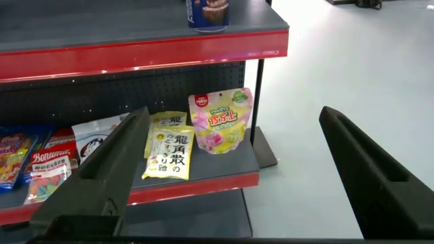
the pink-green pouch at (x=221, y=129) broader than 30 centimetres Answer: no
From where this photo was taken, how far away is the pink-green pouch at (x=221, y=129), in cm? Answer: about 64.3 centimetres
